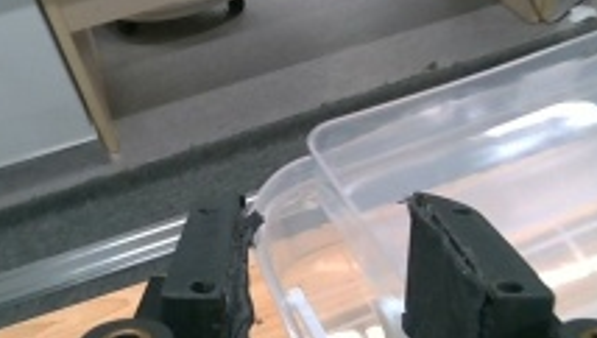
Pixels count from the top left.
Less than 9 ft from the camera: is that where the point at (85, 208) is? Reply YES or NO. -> YES
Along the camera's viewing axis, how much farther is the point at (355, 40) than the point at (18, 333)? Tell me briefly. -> Around 4.3 ft, I think.
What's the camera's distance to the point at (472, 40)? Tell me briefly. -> The depth is 5.3 ft.
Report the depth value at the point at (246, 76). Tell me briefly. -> It's about 5.3 ft away.
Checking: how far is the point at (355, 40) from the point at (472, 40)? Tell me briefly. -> Around 1.0 ft, point to point.
